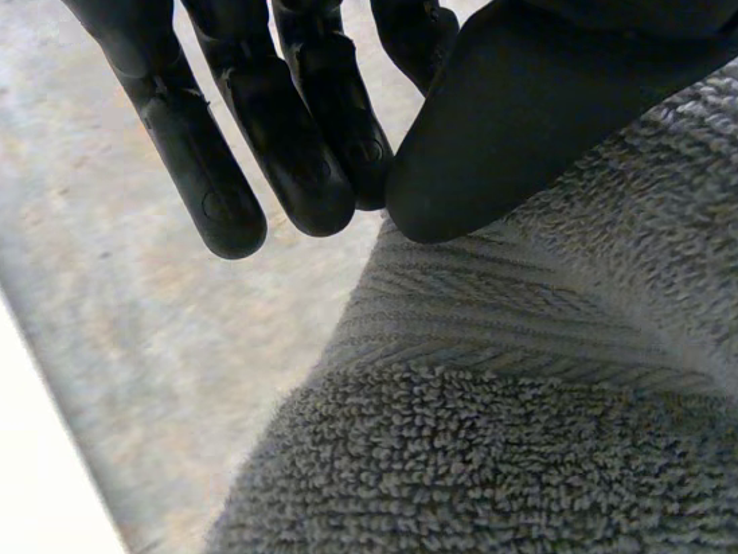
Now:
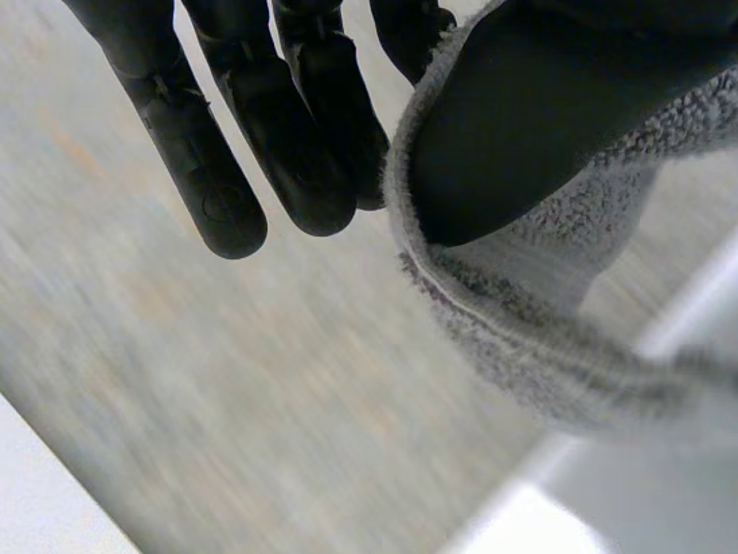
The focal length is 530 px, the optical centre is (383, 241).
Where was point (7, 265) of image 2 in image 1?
[49, 217]
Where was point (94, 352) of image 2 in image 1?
[104, 312]
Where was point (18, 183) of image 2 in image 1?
[76, 149]
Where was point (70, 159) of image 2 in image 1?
[127, 140]
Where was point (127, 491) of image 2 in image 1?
[101, 438]
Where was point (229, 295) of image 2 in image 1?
[232, 293]
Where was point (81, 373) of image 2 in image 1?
[88, 326]
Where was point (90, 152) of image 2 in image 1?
[146, 139]
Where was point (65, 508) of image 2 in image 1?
[46, 440]
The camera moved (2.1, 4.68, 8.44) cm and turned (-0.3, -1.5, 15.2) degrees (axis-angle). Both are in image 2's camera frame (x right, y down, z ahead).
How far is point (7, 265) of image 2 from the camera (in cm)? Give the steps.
In image 1: (49, 217)
Lens distortion: small
With the camera's turn undone = (49, 217) rotated by (0.3, 1.5, -15.2) degrees = (73, 300)
Disparity in x = 73 − 7 = 66 px
Pixels from centre = 73 − 383 = -310 px
Depth = (focal length × move right − pixels from centre × move ahead) / disparity = (530 × 2.1 − (-310) × 8.44) / 66 = (1113 − (-2616.4)) / 66 = 3729.4 / 66 = 56.5 cm
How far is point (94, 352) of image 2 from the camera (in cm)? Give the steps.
In image 1: (104, 312)
Lens distortion: small
With the camera's turn undone = (104, 312) rotated by (0.3, 1.5, -15.2) degrees = (149, 376)
Disparity in x = 149 − 94 = 55 px
Pixels from centre = 149 − 383 = -234 px
Depth = (focal length × move right − pixels from centre × move ahead) / disparity = (530 × 2.1 − (-234) × 8.44) / 55 = (1113 − (-1974.96)) / 55 = 3087.96 / 55 = 56.1 cm
